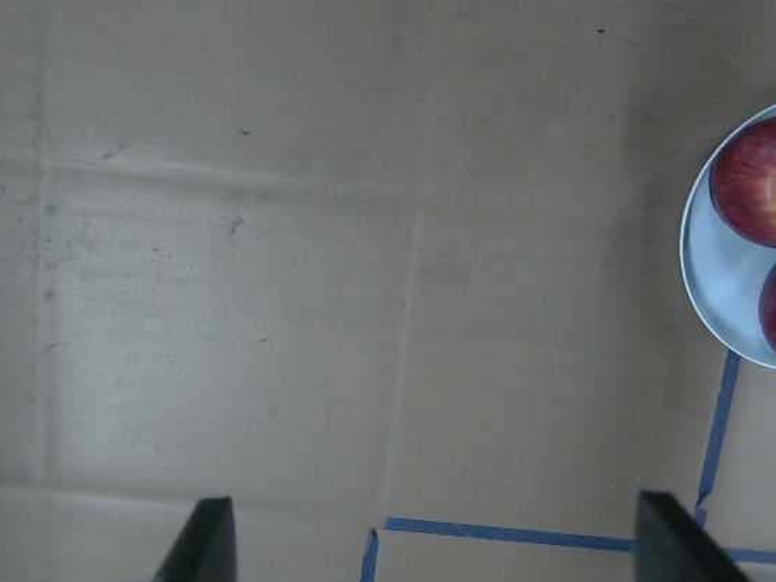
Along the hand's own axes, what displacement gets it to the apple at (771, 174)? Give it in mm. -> Right: 208 mm / up: 89 mm / forward: 225 mm.
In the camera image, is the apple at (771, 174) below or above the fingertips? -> Above.
